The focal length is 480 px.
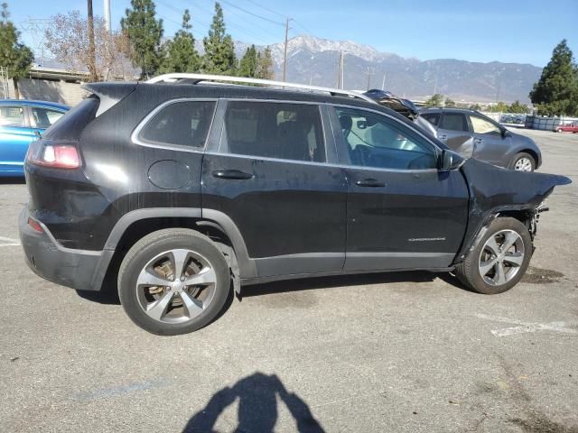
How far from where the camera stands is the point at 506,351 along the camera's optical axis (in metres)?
3.50

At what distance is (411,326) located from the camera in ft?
12.6

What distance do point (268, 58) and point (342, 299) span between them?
50.4 m

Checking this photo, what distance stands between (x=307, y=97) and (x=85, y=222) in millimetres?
1880

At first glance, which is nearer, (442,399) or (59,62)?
(442,399)

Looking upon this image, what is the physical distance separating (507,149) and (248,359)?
10233 millimetres

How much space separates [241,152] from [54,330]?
1.90m

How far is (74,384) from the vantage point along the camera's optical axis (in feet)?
9.59

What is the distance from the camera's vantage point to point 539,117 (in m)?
55.8

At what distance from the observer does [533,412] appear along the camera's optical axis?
9.26 feet

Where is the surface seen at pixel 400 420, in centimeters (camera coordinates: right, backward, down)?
(62, -271, 114)

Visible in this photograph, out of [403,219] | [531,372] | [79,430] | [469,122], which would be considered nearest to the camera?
[79,430]

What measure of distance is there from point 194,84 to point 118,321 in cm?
191

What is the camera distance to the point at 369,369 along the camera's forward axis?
320 cm

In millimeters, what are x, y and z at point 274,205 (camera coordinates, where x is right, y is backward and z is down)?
(-109, -3557, -83)

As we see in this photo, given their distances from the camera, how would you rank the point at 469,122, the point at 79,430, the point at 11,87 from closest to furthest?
the point at 79,430 < the point at 469,122 < the point at 11,87

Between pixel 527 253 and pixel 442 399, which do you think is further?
pixel 527 253

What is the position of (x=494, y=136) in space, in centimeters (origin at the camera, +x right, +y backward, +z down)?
(487, -1148, -189)

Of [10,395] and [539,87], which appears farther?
[539,87]

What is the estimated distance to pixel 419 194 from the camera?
3961mm

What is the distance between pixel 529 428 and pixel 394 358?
91cm

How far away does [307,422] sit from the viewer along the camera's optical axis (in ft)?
8.77

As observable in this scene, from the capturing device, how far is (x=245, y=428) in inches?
102
